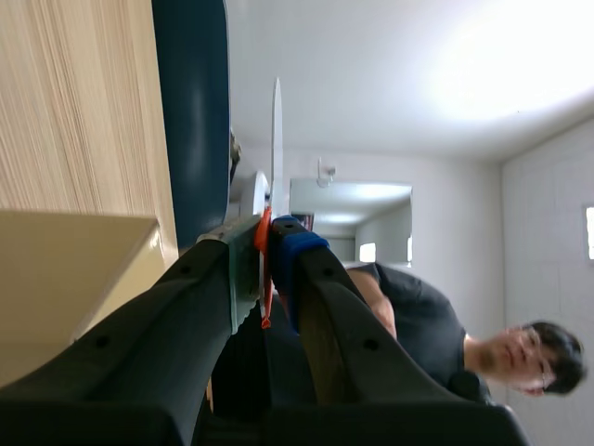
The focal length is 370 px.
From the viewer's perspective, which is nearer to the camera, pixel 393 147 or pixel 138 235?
pixel 138 235

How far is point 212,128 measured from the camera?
575 millimetres

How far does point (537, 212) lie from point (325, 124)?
4.862 ft

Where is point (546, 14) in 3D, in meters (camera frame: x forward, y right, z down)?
(1.282, 0.871, -0.738)

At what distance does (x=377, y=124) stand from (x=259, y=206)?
0.94 m

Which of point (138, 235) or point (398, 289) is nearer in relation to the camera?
point (138, 235)

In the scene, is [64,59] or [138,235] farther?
[64,59]

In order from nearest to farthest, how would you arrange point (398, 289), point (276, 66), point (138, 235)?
point (138, 235), point (398, 289), point (276, 66)

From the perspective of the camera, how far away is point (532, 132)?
2195 mm

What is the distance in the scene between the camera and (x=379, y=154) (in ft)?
8.97

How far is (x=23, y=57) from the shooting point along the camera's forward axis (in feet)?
0.77

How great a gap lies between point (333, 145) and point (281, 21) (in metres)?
1.27

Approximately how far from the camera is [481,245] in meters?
2.64

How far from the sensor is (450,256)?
8.642 feet

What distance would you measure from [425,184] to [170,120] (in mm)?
2455

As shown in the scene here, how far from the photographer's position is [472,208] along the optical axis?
268.1 cm

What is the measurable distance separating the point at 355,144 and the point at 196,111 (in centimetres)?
214.9

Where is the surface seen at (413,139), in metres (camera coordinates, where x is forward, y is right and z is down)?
(2.449, 0.748, -0.546)

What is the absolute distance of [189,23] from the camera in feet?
1.59

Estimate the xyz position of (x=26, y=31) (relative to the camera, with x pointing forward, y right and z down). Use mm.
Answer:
(236, -182, -125)

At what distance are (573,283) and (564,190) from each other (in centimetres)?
53.7

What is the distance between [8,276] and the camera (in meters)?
0.16

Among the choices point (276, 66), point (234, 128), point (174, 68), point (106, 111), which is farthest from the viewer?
point (234, 128)
